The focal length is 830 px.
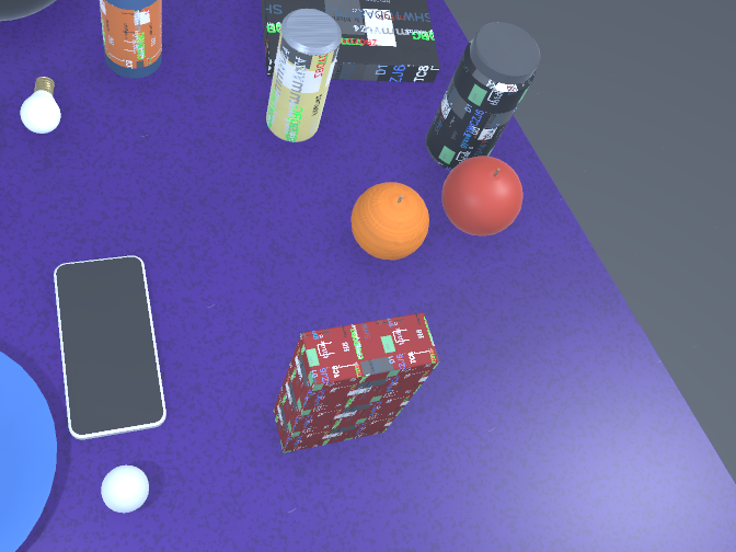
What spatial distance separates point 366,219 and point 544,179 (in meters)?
0.234

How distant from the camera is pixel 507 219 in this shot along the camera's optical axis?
2.540 feet

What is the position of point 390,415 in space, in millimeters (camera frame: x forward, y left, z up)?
(656, -18, -111)

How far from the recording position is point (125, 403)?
2.161 ft

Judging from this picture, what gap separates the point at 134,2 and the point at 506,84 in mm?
338

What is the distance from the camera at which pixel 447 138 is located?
2.642 ft

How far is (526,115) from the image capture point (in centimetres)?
216.7

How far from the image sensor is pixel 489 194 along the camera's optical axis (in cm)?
75.9

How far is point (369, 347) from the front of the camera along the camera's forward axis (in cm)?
55.2

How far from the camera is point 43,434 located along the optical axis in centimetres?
62.4

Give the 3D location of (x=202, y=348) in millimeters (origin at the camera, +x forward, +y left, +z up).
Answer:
(702, 142, -62)

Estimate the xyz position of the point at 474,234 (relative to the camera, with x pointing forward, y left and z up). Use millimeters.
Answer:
(791, -102, 39)

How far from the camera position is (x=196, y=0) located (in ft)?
2.884

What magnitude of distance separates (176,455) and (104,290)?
15.5cm

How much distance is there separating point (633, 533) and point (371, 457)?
0.233m

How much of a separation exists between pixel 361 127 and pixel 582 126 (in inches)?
58.18

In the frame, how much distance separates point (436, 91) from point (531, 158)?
125mm

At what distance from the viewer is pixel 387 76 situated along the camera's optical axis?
87.5 centimetres
